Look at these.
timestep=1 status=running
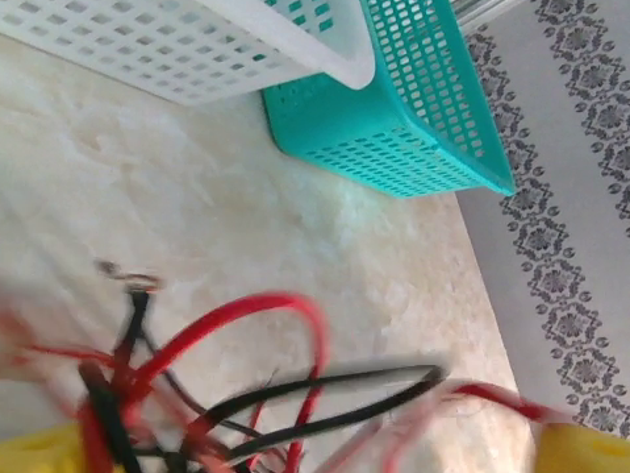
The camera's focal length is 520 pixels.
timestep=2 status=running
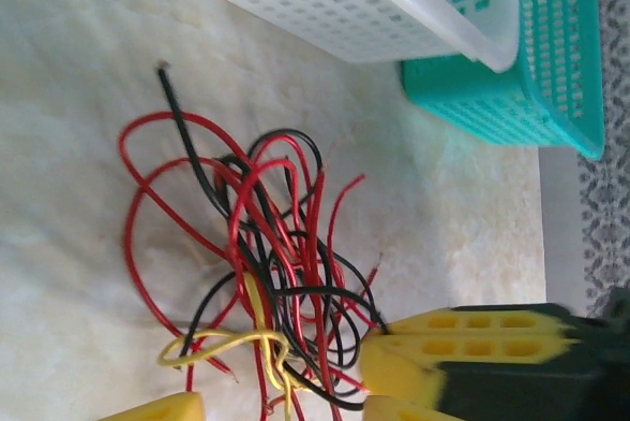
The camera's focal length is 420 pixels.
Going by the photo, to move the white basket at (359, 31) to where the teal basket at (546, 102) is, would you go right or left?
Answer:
right
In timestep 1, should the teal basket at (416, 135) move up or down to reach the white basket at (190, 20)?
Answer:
up
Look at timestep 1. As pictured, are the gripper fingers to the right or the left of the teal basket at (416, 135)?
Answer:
left
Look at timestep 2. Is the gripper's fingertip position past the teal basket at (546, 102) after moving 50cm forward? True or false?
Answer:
true
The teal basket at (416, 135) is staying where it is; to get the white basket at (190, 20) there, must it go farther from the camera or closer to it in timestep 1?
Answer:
farther
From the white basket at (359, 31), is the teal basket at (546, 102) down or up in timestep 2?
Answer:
down
